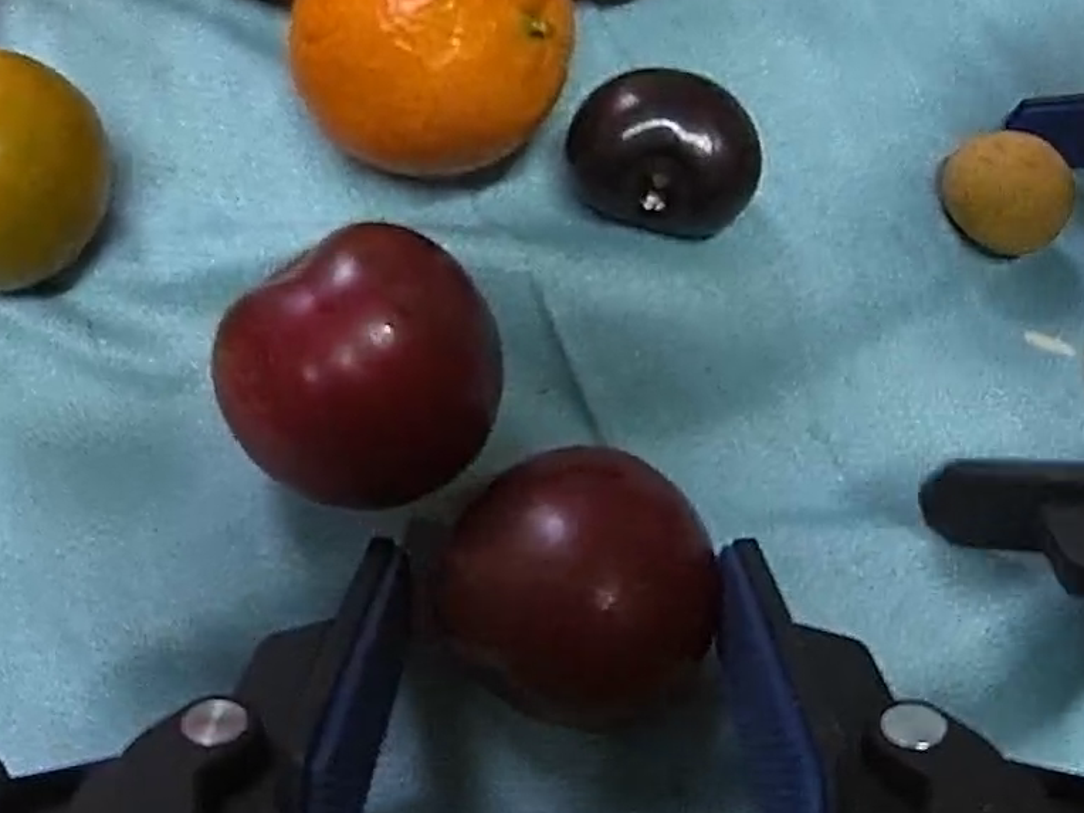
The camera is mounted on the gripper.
Prompt: The spot occupied by the black plum at (x=661, y=145) is where the dark red plum at (x=578, y=579) needs to end up; what move in the camera's left/right, up/down and forward/back directions gets it there? Measure in m. Roughly is fine.
Response: Right: 0.01 m, then up: 0.06 m, then forward: 0.03 m.

Prompt: In the robot's view, is the dark red plum at (x=578, y=579) wider than 0.05 m?
Response: No.

Prompt: In terms of width, is the black plum at (x=661, y=145) larger than 0.02 m?
Response: Yes.

